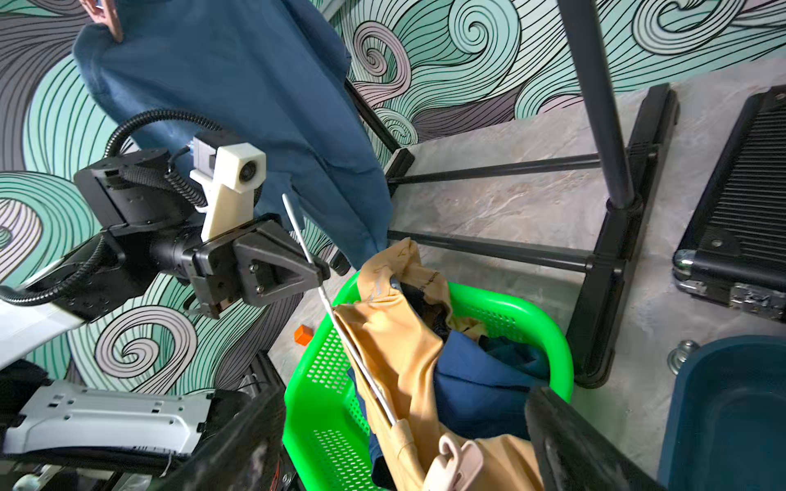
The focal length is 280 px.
How far would the fingers have to move in a straight line to touch the blue tub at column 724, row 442?
a. 28.7 centimetres b. 47.2 centimetres c. 17.5 centimetres d. 10.6 centimetres
Answer: a
State the lateral offset of the whitish clothespin at column 454, row 469 with respect to the gripper tips.
a. 3.2 centimetres left b. 3.2 centimetres right
Answer: b
Fingertips to the black case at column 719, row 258: how far?
a. 43.0 centimetres b. 20.0 centimetres c. 13.7 centimetres d. 29.4 centimetres
Answer: d
Determine the axial distance between the fingertips and the green basket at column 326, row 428.
a. 19.8 centimetres b. 30.5 centimetres
Answer: a
Looking at the image, how far left or right of the fingertips is the green basket?
a. 11.7 centimetres left b. 11.7 centimetres right
Answer: a
